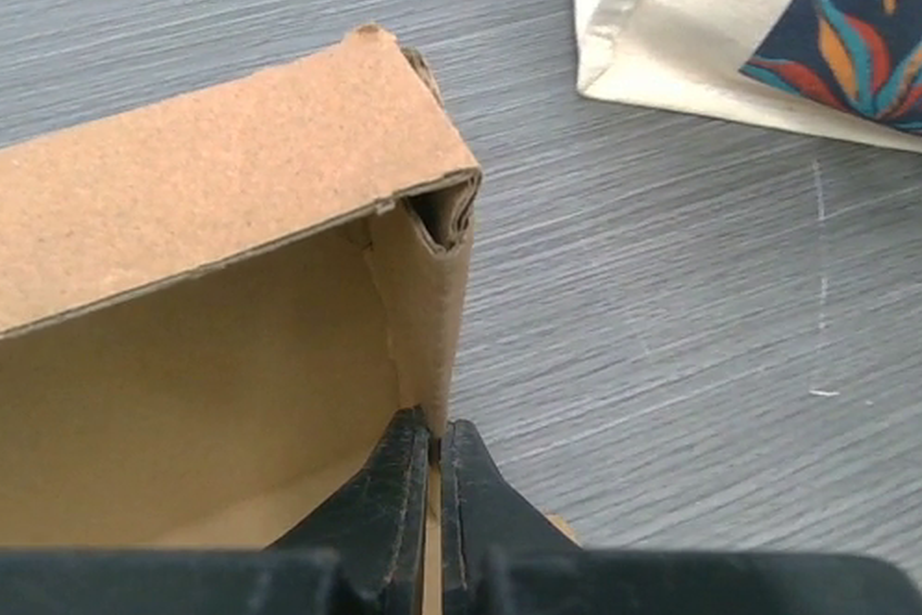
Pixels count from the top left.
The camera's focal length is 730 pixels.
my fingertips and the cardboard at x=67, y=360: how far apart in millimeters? 78
